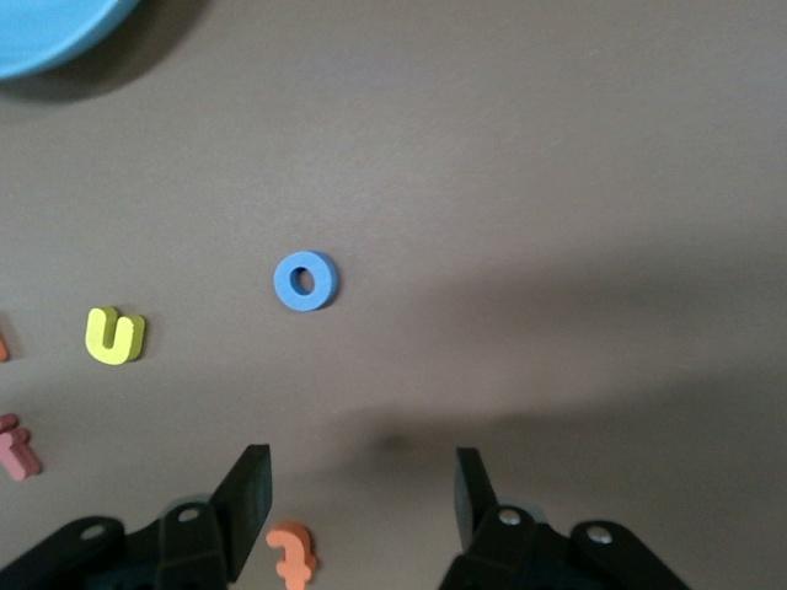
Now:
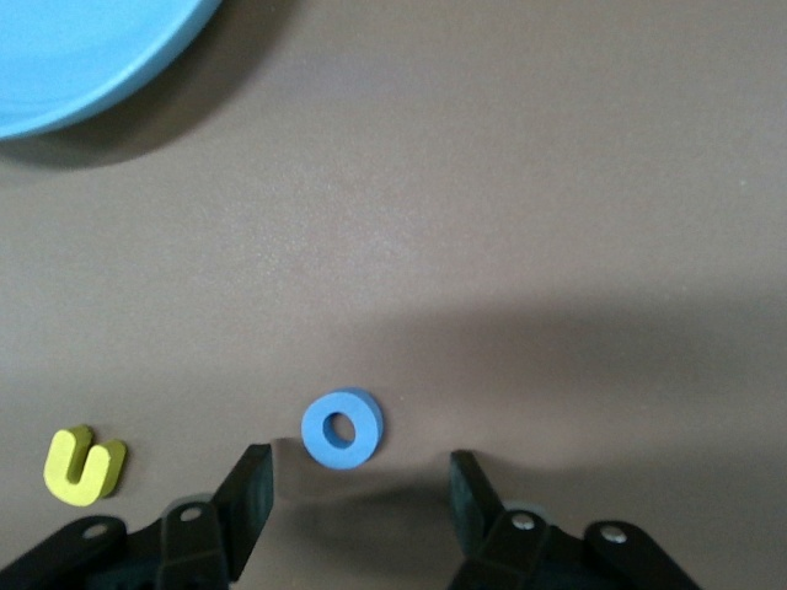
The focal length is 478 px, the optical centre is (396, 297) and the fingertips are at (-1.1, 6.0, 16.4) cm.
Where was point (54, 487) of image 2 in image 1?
[94, 352]
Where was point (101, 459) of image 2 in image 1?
[127, 326]
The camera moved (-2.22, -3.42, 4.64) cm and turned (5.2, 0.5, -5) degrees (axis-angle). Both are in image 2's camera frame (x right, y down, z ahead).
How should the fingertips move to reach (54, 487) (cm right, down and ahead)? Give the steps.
Match in image 1: (94, 352)
Lens distortion: small
Without the rotation = (94, 352) rotated by (-5.2, -0.5, 5) degrees = (79, 370)
Disparity in y = 370 - 487 = -117 px
Pixels from centre = 370 - 297 = 73 px
Depth = (focal length · move down - pixels from centre · move ahead) / disparity = (478 · (-3.42) - 73 · 4.64) / (-117) = (-1634.76 - 338.72) / (-117) = -1973.48 / (-117) = 16.9 cm
Right of the camera ≈ -12.3 cm
Down from the camera ≈ 6.8 cm
From the fingertips = (right, down, depth) - fingertips = (-12.3, 6.8, 16.9) - (-1.1, 6.0, 16.4) = (-11.2, 0.8, 0.5) cm
Between the fingers? no
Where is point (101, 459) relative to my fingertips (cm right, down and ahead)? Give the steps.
Match in image 1: (127, 326)
Lens distortion: small
Without the rotation = (127, 326) rotated by (-5.2, -0.5, 5) degrees = (116, 346)
Disparity in y = 346 - 459 = -113 px
Pixels from centre = 346 - 297 = 49 px
Depth = (focal length · move down - pixels from centre · move ahead) / disparity = (478 · (-3.42) - 49 · 4.64) / (-113) = (-1634.76 - 227.36) / (-113) = -1862.12 / (-113) = 16.5 cm
Right of the camera ≈ -10.3 cm
Down from the camera ≈ 5.7 cm
From the fingertips = (right, down, depth) - fingertips = (-10.3, 5.7, 16.5) - (-1.1, 6.0, 16.4) = (-9.2, -0.3, 0.1) cm
Between the fingers? no
